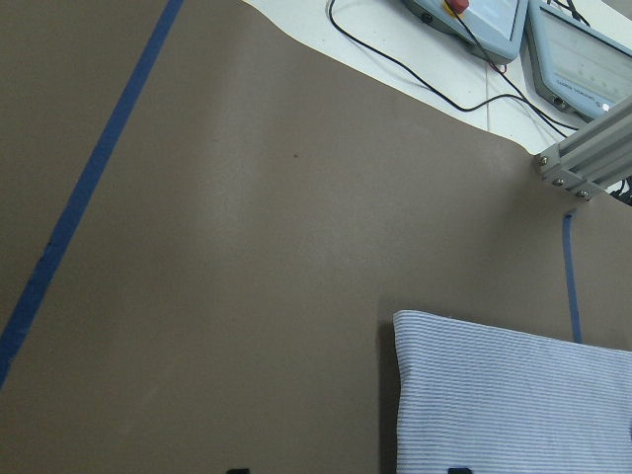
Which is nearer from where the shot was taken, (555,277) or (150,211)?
(150,211)

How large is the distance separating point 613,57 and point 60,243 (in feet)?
3.103

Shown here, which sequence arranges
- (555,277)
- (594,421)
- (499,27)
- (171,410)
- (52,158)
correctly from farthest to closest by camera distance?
(499,27) → (555,277) → (594,421) → (52,158) → (171,410)

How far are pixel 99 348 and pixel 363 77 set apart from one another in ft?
1.004

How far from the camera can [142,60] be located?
1.045 ft

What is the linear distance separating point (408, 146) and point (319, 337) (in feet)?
0.637

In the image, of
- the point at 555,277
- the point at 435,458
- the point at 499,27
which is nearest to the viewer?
the point at 435,458

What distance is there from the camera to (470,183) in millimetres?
412

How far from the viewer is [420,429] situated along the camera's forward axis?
0.293 metres

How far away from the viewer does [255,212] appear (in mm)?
308

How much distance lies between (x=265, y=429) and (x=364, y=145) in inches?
9.03

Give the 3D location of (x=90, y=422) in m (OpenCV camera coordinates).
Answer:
(-0.110, 0.089, 0.223)

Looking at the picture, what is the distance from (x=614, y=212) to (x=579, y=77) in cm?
36.1

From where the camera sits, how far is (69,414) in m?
0.221

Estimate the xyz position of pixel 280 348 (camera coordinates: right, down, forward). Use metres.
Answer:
(-0.022, 0.066, 0.279)

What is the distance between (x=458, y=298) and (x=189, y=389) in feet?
0.689

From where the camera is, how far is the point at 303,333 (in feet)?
0.947

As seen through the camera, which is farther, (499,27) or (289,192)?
(499,27)

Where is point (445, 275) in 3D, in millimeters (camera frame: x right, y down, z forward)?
(101, 28, 358)

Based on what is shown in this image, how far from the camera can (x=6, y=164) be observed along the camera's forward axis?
25.4 cm

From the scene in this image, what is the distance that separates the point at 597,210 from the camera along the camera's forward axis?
18.80 inches

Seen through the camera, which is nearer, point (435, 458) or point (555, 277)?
point (435, 458)

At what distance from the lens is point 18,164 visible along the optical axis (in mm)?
257
